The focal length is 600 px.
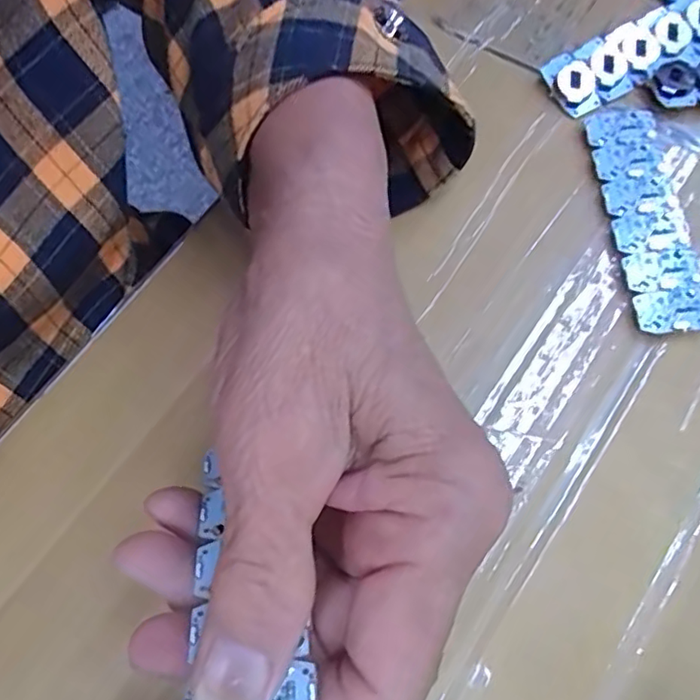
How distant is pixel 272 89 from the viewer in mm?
193

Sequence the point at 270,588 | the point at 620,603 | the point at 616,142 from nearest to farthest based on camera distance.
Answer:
the point at 270,588 → the point at 620,603 → the point at 616,142

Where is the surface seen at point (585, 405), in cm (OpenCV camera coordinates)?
(8.9, 2.2, 22.9)

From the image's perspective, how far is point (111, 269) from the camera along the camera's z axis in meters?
0.260

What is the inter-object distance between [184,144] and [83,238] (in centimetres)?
19.8

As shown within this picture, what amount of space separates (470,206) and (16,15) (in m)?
0.177

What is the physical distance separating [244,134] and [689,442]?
0.191 metres

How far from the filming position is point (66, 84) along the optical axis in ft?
0.716

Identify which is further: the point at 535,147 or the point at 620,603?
the point at 535,147

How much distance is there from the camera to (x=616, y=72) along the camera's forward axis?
293mm

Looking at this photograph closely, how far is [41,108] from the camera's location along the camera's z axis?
21.4 centimetres

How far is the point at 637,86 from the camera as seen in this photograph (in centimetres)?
29.6

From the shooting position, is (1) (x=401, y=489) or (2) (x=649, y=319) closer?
(1) (x=401, y=489)

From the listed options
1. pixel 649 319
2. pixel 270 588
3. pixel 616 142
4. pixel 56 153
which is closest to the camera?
pixel 270 588

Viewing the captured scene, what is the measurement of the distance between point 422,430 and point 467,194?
17.0 cm

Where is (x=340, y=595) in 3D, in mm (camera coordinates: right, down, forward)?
(-2, 62, 144)

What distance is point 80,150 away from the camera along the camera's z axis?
223 mm

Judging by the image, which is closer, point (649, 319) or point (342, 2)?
point (342, 2)

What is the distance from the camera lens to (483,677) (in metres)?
0.188

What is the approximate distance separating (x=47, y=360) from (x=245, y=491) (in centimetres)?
16.8

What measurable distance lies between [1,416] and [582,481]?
0.225m

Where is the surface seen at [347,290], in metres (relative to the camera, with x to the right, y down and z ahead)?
(-0.001, -0.013, 0.139)

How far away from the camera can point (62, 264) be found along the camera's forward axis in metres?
0.229
